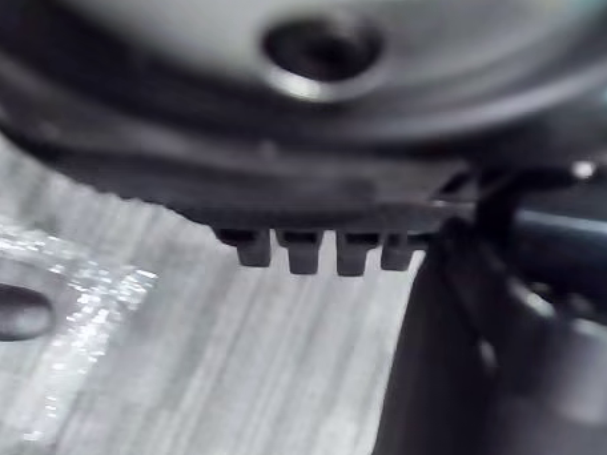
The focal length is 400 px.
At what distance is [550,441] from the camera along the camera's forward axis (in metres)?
0.041

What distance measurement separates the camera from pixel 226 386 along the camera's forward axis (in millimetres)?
671

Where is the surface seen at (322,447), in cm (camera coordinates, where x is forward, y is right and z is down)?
(76.7, 4.0, 45.4)

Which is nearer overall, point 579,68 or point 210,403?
point 579,68

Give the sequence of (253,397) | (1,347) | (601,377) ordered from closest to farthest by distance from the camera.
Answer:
(601,377) → (1,347) → (253,397)

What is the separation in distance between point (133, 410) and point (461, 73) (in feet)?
2.258

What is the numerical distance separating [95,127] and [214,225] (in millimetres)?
41

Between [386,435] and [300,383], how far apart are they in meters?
0.738

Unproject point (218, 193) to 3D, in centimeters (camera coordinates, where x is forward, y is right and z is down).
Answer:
(6.4, -1.3, -0.5)

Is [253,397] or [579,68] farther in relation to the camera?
[253,397]

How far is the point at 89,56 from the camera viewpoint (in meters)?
0.049

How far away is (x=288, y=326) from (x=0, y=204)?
468 mm

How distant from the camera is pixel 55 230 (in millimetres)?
598

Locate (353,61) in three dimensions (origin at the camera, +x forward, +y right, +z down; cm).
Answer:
(4.7, 0.6, -1.8)

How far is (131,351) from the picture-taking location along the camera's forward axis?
0.612 m

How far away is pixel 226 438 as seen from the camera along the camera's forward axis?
0.669 meters

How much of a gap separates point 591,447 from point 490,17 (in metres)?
0.048

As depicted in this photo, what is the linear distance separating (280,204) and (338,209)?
11 millimetres

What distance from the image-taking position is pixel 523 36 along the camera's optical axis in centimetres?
4.4

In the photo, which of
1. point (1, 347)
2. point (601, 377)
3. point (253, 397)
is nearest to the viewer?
point (601, 377)

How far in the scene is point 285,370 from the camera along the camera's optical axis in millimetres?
733

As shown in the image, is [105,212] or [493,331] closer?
[493,331]

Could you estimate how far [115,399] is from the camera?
1.946 ft
